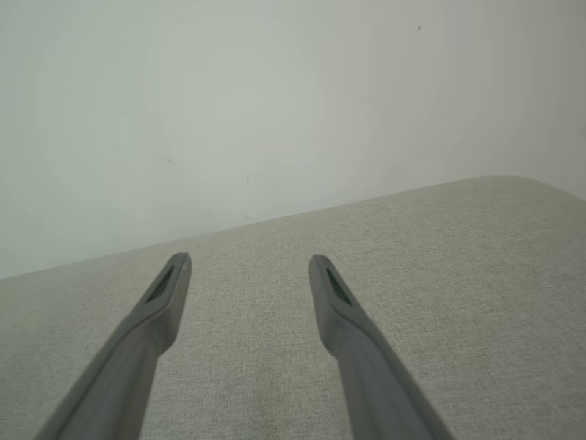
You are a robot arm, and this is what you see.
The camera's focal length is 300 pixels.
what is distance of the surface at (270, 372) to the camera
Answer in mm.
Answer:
209 millimetres.
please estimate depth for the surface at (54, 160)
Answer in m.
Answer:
0.613 metres.
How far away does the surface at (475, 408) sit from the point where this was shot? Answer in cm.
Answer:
17.9 centimetres.
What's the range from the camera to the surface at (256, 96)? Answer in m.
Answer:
0.586 metres.
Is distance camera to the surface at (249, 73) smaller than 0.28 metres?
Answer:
No.
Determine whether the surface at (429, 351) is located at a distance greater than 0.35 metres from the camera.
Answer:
No.
